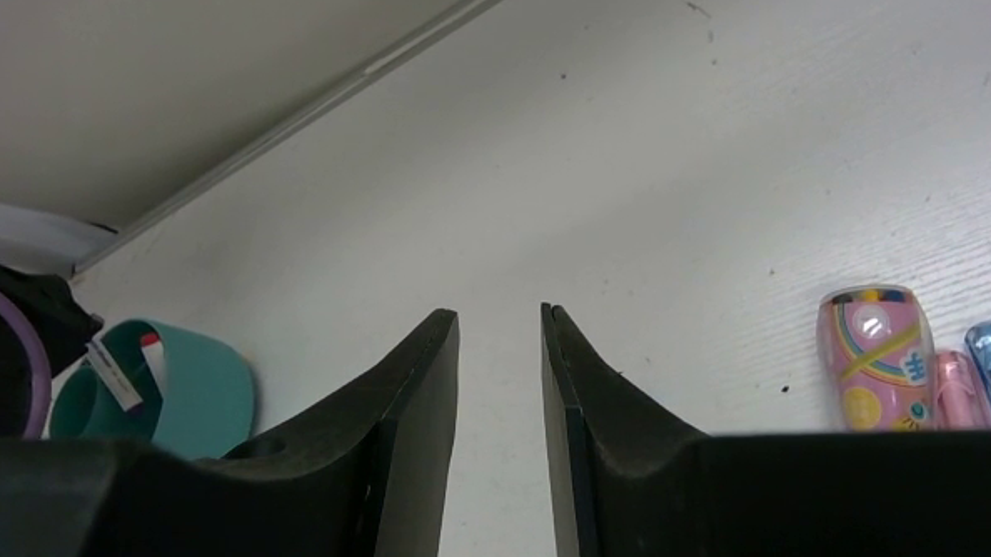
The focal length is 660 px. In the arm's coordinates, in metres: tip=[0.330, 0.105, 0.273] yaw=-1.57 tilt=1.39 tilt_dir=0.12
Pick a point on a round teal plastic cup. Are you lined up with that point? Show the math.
Round teal plastic cup: pixel (202, 416)
Going straight down, the gripper lands at: (770, 465)
Offset right in the picture: about -0.387 m
Offset up in the picture: about 0.058 m
Picture right, in the arm's axes = (cos(yaw), sin(yaw)) = (cos(-1.57), sin(-1.57)) = (0.001, -1.000)
Picture up, in the arm's axes = (-sin(yaw), cos(yaw)) = (1.000, 0.001)
Move = offset right * picture right + offset up * picture up = -0.387 * (0.001, -1.000) + 0.058 * (1.000, 0.001) = (0.058, 0.387) m
New position = tip + move = (0.330, 0.105) + (0.058, 0.387) = (0.388, 0.492) m
Distance to move = sqrt(0.058^2 + 0.387^2) = 0.391 m
Lined up (within 0.02 m)? 0.391 >= 0.02, so no
